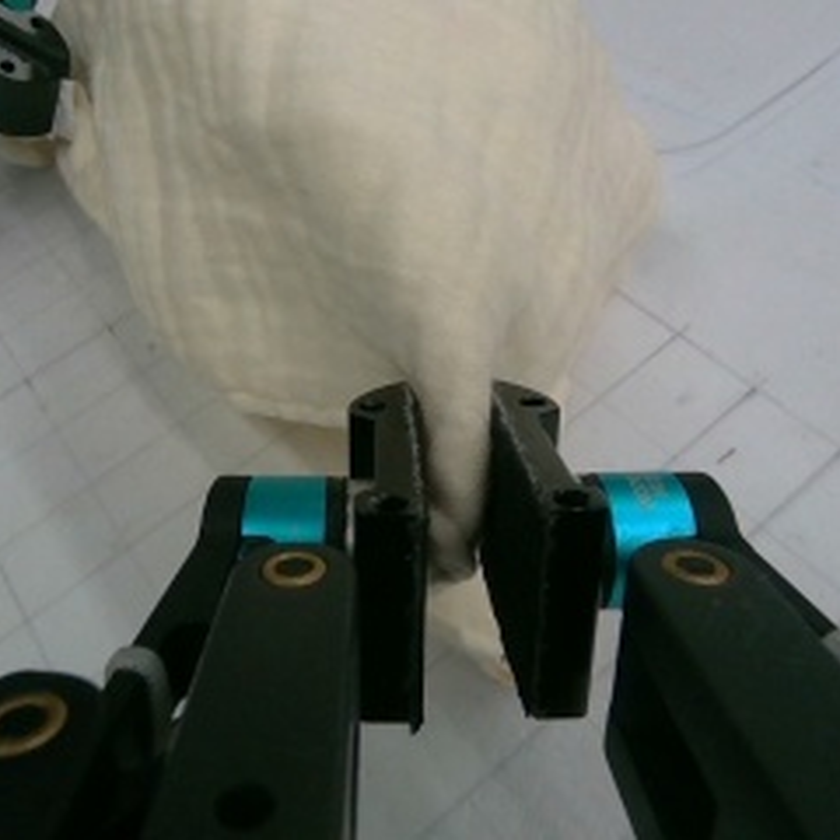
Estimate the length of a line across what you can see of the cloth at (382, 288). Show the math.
Actual size: about 9.8 cm
Edges: (134, 288), (610, 288)
Size in the image = 610 - 134 = 476 px
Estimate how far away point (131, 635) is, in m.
0.14
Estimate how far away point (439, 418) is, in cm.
9.8
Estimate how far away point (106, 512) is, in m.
0.16
